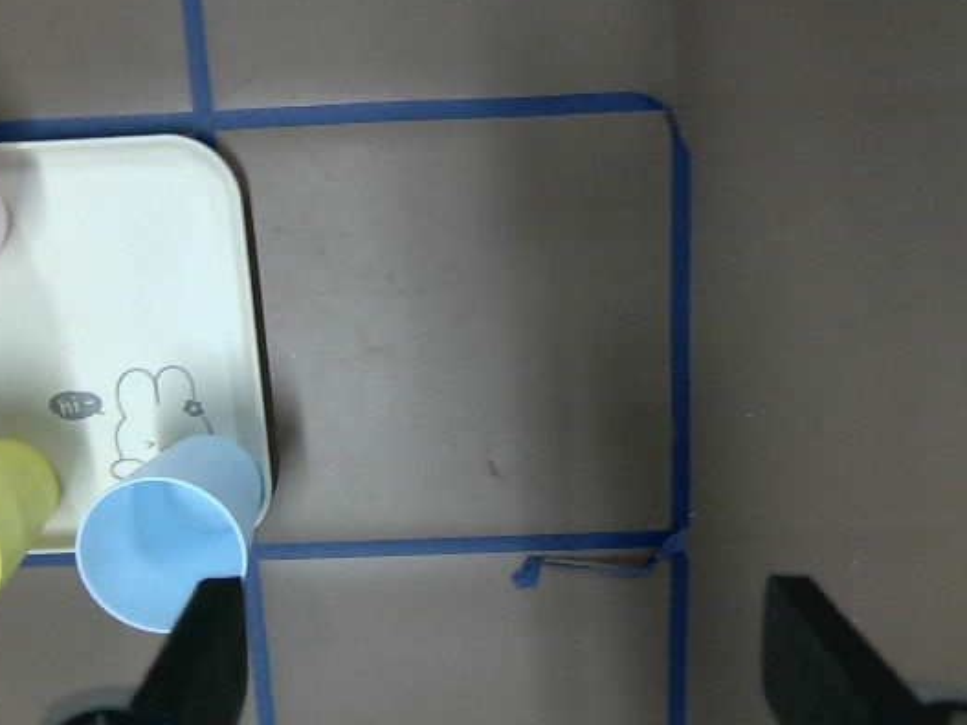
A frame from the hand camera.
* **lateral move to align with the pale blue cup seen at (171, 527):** 0.162 m left
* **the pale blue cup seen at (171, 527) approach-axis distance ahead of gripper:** 0.284 m
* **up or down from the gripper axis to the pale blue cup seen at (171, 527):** down
